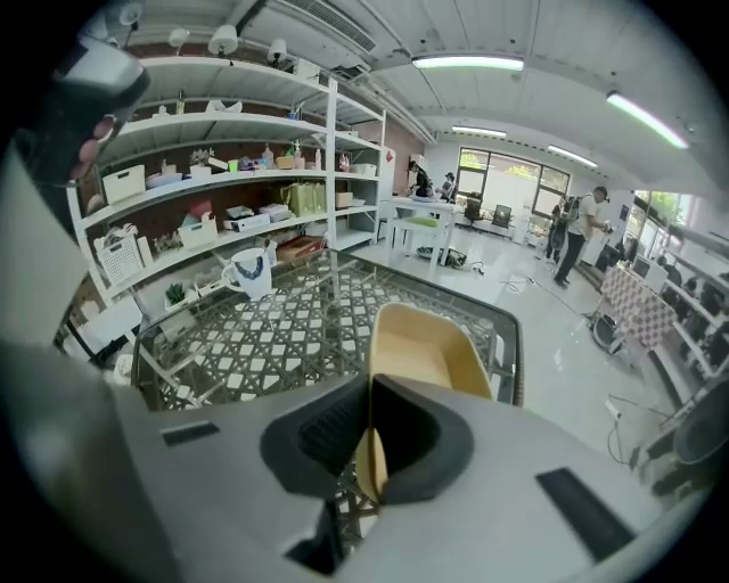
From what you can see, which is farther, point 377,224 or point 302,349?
point 377,224

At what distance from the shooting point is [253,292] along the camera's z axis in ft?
1.07

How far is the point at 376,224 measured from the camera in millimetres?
2558

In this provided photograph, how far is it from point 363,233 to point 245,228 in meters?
1.78

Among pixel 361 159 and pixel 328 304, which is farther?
pixel 361 159

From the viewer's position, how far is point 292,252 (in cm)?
160.7

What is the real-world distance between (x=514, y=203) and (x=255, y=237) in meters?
6.37

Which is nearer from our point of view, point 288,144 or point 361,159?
point 288,144

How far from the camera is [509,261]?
2.62 m

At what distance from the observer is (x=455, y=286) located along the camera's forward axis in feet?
5.72

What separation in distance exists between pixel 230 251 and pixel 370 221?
197.0 centimetres

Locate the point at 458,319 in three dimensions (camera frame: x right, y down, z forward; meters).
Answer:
(0.175, 0.061, 0.322)

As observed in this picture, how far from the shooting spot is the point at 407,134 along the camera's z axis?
3.34 metres

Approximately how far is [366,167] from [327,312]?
85.94 inches

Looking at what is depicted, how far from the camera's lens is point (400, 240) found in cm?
290.9

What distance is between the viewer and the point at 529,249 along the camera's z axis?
3.58 metres

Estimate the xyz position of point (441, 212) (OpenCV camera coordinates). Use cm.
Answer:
(58.1, -63.9, 130.2)
